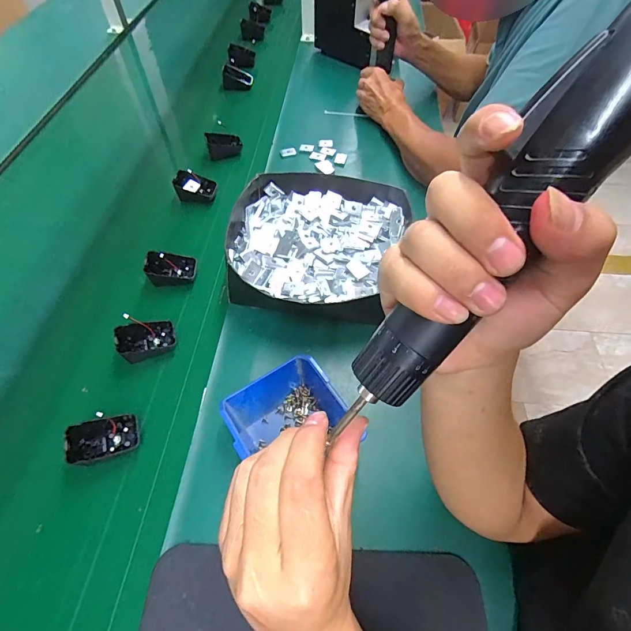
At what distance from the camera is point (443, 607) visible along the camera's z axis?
1.102 ft

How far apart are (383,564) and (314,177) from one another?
499 mm

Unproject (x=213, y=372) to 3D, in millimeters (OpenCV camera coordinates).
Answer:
(-127, 71, 460)

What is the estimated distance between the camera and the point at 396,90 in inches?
28.91

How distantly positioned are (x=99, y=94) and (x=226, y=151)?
22.82 inches

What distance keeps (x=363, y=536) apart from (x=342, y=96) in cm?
87.8

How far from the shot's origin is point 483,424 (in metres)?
0.24

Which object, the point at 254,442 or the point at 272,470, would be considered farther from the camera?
the point at 254,442

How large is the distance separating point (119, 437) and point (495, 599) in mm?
409

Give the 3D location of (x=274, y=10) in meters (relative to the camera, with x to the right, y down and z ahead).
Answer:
(-0.125, -0.924, 1.122)

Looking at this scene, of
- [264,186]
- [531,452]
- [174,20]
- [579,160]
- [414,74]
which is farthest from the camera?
[174,20]

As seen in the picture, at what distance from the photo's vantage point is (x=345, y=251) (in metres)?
0.50

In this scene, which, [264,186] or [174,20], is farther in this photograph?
[174,20]

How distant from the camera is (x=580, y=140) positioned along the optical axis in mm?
136

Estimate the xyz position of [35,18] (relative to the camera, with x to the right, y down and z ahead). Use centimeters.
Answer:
(-86.1, -91.4, 113.7)

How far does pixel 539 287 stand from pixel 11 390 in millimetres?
573

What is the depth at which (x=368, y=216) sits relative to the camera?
552 mm

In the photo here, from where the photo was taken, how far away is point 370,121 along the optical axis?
0.78 meters

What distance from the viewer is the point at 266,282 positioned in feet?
1.56

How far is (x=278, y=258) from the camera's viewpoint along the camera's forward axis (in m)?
0.50

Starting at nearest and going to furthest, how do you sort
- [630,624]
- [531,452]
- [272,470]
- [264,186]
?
[272,470] → [630,624] → [531,452] → [264,186]

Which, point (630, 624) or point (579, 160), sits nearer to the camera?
point (579, 160)

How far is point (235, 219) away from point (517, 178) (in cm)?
44.7
